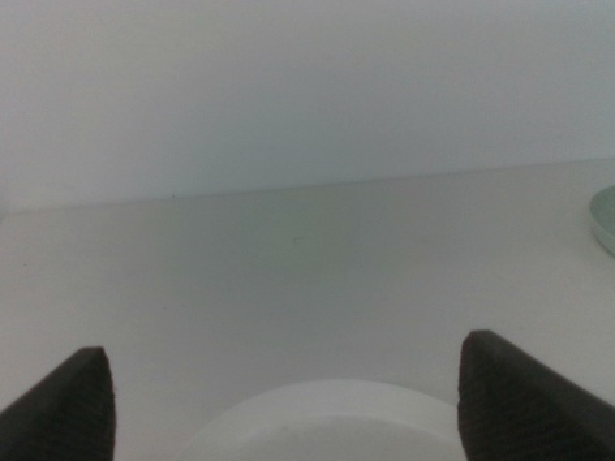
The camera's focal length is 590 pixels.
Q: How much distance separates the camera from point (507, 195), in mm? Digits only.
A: 640
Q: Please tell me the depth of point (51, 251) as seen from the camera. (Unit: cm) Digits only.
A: 55.1
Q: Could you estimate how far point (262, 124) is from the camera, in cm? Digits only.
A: 63.2
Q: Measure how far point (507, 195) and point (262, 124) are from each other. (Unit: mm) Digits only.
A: 270
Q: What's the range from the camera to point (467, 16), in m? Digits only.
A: 0.622
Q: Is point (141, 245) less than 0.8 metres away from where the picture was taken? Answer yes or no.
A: Yes.
